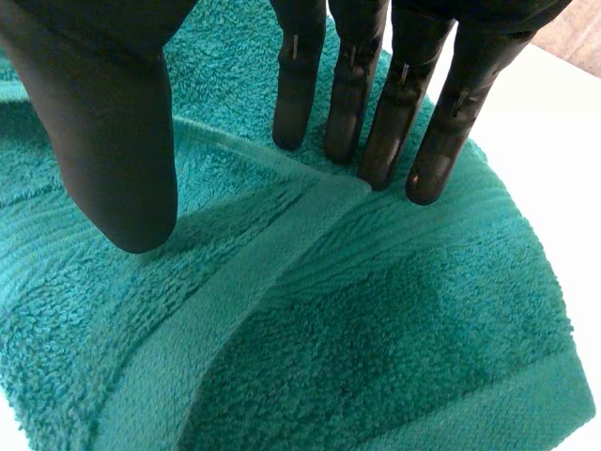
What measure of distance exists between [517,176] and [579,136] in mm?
125

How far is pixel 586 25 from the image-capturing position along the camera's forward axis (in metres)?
0.52

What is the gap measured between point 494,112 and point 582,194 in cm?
13.0

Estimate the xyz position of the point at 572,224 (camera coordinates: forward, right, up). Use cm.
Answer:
(34.4, 25.8, -0.2)

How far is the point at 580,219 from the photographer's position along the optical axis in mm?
348

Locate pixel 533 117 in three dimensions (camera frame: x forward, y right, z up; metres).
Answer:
(0.432, 0.279, 0.123)

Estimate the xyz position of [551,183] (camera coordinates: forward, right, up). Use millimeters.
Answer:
(369, 256, 39)

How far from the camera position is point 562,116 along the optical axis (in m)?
0.44

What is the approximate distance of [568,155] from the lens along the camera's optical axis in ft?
1.30

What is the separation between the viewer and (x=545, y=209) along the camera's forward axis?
1.145ft

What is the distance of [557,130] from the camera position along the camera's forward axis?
1.389 ft

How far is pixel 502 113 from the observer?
0.43 meters

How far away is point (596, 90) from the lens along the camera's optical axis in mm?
488

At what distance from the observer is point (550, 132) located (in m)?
0.42
